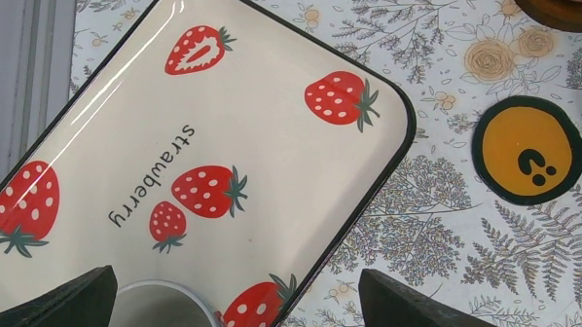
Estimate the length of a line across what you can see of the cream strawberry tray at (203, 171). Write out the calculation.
Actual size ~ 26.7 cm
Edge pixels: (65, 107), (306, 284)
Size in the image = sqrt((306 - 65)**2 + (284 - 107)**2) = 299 px
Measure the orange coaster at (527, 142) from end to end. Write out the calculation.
Actual size ~ 8.7 cm
Edge pixels: (493, 105), (559, 195)
Size in the image = sqrt((559 - 493)**2 + (195 - 105)**2) = 112 px
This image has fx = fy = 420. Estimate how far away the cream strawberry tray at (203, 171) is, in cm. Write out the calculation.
Distance = focal length * actual size / size in the image = 420 * 26.7 / 299 = 37.5 cm
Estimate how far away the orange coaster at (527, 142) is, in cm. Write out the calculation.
Distance = focal length * actual size / size in the image = 420 * 8.7 / 112 = 32.6 cm
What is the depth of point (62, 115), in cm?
38.1
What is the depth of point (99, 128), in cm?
38.0
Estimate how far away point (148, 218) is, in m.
0.357
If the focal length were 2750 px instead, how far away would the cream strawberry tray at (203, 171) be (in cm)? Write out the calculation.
Distance = focal length * actual size / size in the image = 2750 * 26.7 / 299 = 245.6 cm
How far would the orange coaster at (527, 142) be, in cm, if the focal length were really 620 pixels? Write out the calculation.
Distance = focal length * actual size / size in the image = 620 * 8.7 / 112 = 48.2 cm
